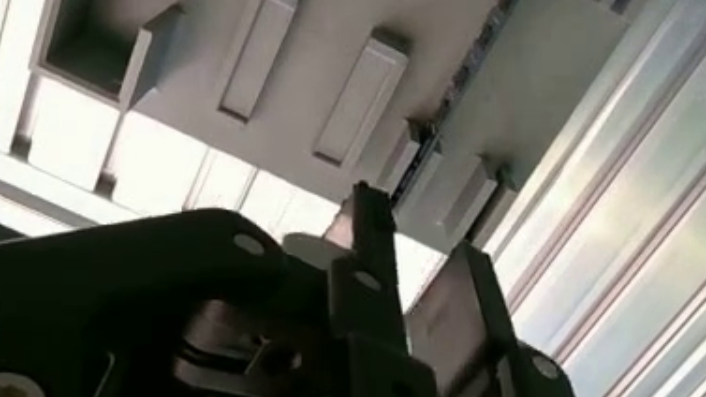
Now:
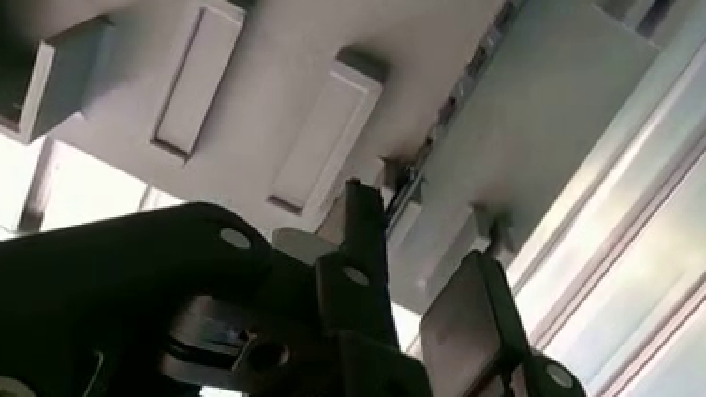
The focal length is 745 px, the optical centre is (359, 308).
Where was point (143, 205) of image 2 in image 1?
[202, 165]
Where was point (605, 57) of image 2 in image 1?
[587, 30]
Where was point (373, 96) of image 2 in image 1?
[400, 67]
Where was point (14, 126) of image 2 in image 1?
[115, 97]
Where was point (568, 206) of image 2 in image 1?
[558, 155]
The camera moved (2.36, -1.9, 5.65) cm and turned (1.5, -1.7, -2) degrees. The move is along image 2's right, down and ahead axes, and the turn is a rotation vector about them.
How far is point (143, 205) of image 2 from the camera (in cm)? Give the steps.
In image 1: (202, 165)
Lens distortion: small
Without the rotation = (202, 165) rotated by (-1.5, 1.7, 2) degrees = (230, 181)
Parallax in x = 230 − 143 = 87 px
Pixels from centre = 230 − 359 = -129 px
Depth = (focal length × move right − pixels from centre × move ahead) ÷ parallax = (745 × 2.36 − (-129) × 5.65) ÷ 87 = (1758.2 − (-728.85)) ÷ 87 = 2487.05 ÷ 87 = 28.6 cm
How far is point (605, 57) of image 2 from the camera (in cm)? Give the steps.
In image 1: (587, 30)
Lens distortion: small
Without the rotation = (587, 30) rotated by (-1.5, 1.7, 2) degrees = (618, 58)
Parallax in x = 618 − 605 = 13 px
Pixels from centre = 618 − 359 = 259 px
Depth = (focal length × move right − pixels from centre × move ahead) ÷ parallax = (745 × 2.36 − 259 × 5.65) ÷ 13 = (1758.2 − 1463.35) ÷ 13 = 294.85 ÷ 13 = 22.7 cm
